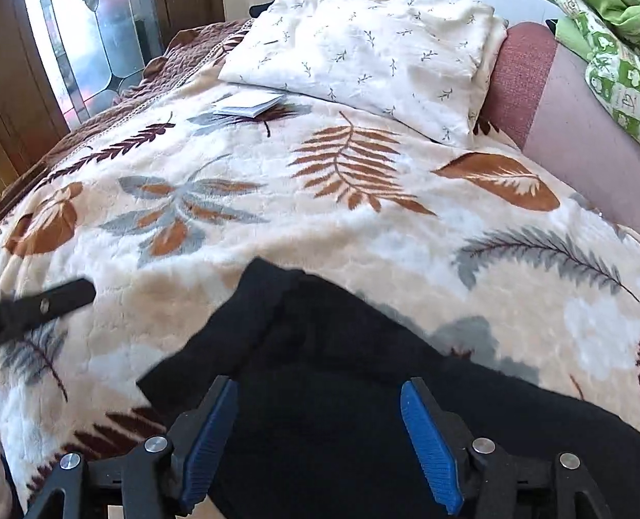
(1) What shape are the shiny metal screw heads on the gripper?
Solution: The screw heads are round.
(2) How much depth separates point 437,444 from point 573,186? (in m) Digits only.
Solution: 0.276
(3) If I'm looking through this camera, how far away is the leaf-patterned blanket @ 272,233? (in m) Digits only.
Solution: 0.244
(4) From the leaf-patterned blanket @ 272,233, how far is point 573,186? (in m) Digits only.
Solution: 0.436
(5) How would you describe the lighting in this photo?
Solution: Bright daylight
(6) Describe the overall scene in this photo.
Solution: A bed is covered with a cream blanket printed with brown and grey leaves, and a black cloth lies on it in the foreground. A white pillow with a small print rests near the far side, with a small stack of white paper or cards close by. Black gripper fingers with blue pads reach in from the bottom edge, and a patterned glass panel is visible at the upper left.
